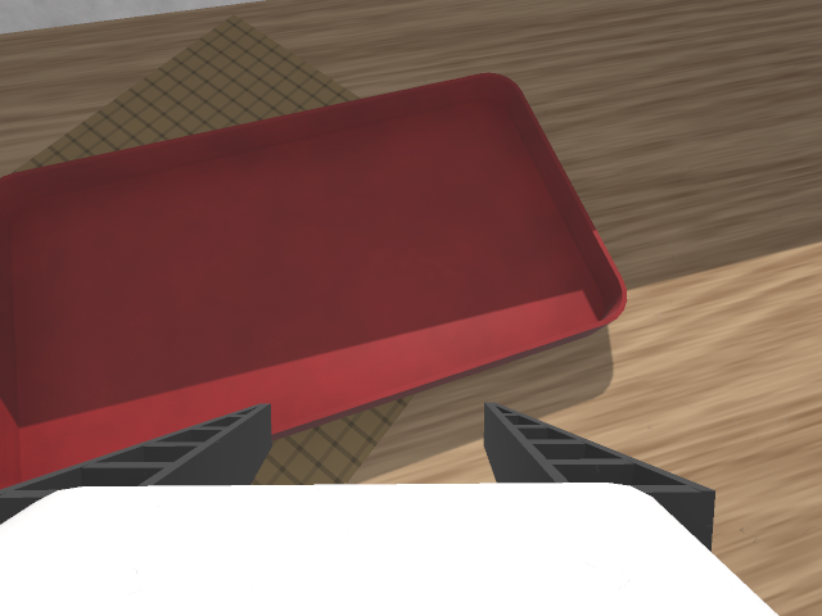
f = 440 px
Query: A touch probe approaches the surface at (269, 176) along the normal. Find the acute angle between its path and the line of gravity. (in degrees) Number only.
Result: 0
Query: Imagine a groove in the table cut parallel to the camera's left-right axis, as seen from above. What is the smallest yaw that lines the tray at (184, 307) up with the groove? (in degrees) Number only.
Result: 19
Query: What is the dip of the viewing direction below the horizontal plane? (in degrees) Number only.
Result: 70
